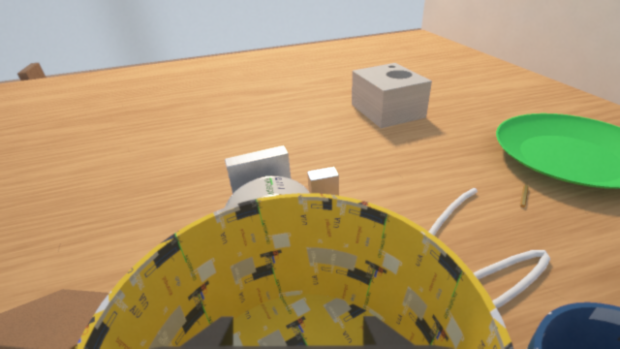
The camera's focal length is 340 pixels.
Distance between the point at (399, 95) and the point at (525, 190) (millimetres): 217 mm
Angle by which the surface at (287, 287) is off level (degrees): 80°
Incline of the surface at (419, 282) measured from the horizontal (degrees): 81°
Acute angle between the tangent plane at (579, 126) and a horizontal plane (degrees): 30°
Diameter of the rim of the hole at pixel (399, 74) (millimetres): 42 mm
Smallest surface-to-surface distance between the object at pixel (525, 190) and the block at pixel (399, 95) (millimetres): 201 mm
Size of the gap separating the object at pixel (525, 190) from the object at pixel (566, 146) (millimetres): 19 mm
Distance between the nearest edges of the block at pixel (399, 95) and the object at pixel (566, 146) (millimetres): 109 mm
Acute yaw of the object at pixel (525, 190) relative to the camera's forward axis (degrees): 34°
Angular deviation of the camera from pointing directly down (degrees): 55°
